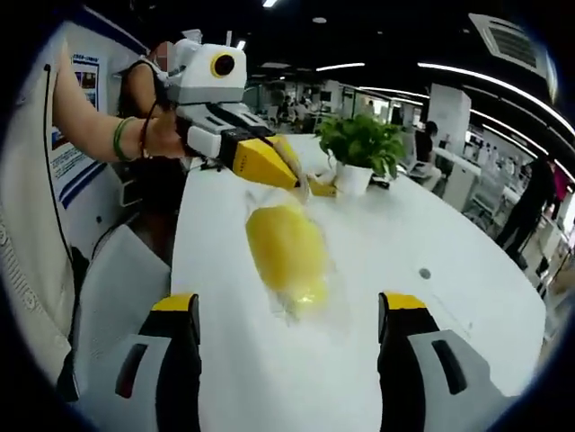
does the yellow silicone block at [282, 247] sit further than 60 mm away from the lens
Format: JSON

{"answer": true}

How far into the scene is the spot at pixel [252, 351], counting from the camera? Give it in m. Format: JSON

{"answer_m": 0.255}

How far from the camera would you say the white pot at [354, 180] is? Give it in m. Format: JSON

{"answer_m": 0.683}

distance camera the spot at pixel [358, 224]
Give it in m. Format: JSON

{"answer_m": 0.573}

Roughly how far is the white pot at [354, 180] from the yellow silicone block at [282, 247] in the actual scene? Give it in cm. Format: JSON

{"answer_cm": 61.7}

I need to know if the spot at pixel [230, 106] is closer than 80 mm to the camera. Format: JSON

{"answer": false}

